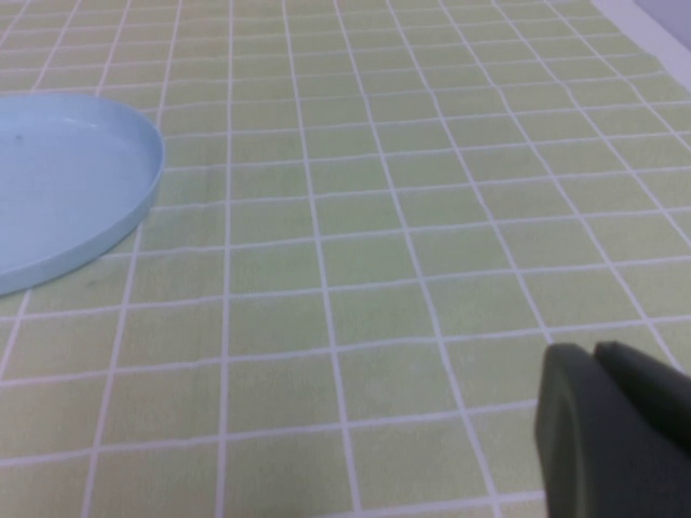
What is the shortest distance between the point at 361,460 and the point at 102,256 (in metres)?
0.193

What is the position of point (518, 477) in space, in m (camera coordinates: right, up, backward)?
(0.069, -0.081, -0.260)

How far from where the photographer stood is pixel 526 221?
387mm

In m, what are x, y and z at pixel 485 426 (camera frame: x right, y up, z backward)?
(0.060, -0.065, -0.278)

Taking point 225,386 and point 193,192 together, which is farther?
point 193,192

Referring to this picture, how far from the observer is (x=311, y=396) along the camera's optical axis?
29.1cm

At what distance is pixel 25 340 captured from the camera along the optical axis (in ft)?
1.050

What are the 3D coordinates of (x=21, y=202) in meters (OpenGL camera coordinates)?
(-0.199, 0.044, -0.408)

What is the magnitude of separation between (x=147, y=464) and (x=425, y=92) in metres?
0.363

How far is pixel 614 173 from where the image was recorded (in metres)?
0.425

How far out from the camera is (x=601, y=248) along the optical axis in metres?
0.367

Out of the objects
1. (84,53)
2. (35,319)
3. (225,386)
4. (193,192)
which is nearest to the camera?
(225,386)

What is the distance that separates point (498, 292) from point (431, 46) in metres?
0.319

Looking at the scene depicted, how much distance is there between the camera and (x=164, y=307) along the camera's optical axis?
0.336 metres

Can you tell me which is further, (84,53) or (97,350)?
(84,53)

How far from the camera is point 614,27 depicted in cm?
60.9

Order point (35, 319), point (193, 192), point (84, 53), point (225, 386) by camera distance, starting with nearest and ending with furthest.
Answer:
point (225, 386) → point (35, 319) → point (193, 192) → point (84, 53)

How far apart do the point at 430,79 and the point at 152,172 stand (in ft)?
0.786

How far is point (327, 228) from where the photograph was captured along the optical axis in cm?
38.5

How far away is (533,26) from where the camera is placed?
61.3 cm

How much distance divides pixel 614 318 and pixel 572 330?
0.024 meters

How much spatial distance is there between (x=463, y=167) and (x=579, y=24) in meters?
0.282

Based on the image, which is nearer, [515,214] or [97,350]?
[97,350]
